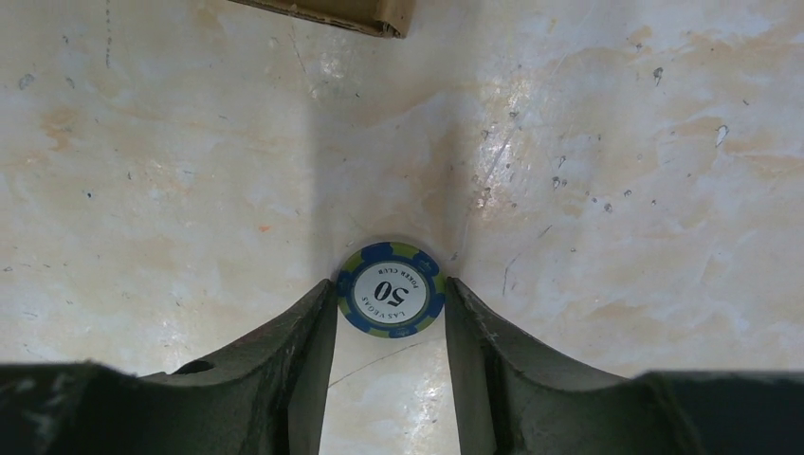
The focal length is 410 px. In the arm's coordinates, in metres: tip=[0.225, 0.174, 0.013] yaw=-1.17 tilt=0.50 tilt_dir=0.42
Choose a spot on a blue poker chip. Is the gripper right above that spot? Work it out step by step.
Blue poker chip: at (392, 283)
Where the gripper would land: (391, 286)
Gap right in the image ≈ 0.001 m
Gap up in the image ≈ 0.004 m
Image right, in the arm's axes = (cos(yaw), sin(yaw)) = (cos(-1.17), sin(-1.17)) = (0.390, -0.921)
Image up, in the arm's axes = (-sin(yaw), cos(yaw)) = (0.921, 0.390)
Move = gap right × image right + gap up × image up = 0.001 × (0.390, -0.921) + 0.004 × (0.921, 0.390) = (0.004, 0.001) m
Target = tip + move = (0.225, 0.174) + (0.004, 0.001) = (0.229, 0.175) m
Distance to move = √(0.004² + 0.001²) = 0.004 m
Lined up (within 0.02 m)? 0.004 < 0.02, so yes
